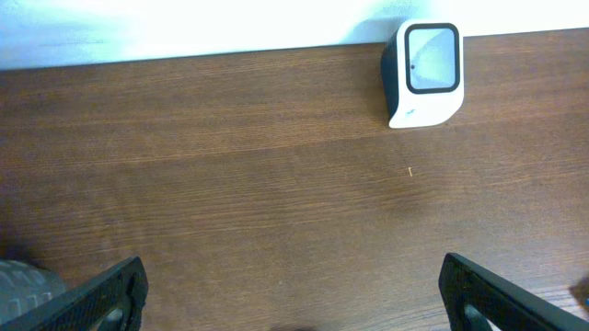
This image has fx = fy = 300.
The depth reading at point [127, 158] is 39 cm.
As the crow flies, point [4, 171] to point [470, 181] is 62 cm.
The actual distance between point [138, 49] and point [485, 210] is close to 53 cm.
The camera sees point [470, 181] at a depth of 43 cm.
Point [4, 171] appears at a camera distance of 37 cm.
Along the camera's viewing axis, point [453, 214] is 41 cm out.
